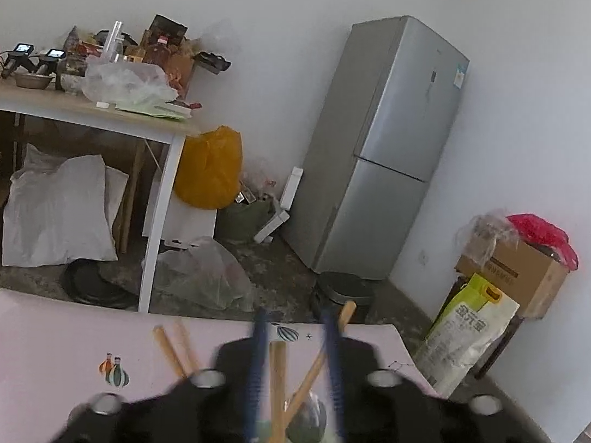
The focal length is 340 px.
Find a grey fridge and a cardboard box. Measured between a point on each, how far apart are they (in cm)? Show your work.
Grey fridge: at (390, 107), depth ≈ 169.8 cm
Cardboard box: at (523, 272), depth ≈ 117.2 cm
Offset in the image plane ≈ 96.1 cm
Depth offset = 169.8 - 117.2 = 52.6 cm
Distance = √(offset in the image plane² + depth offset²) = √(96.1² + 52.6²) = 109.6 cm
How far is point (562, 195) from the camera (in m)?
1.291
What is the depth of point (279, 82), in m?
2.007
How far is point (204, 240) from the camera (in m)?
1.374
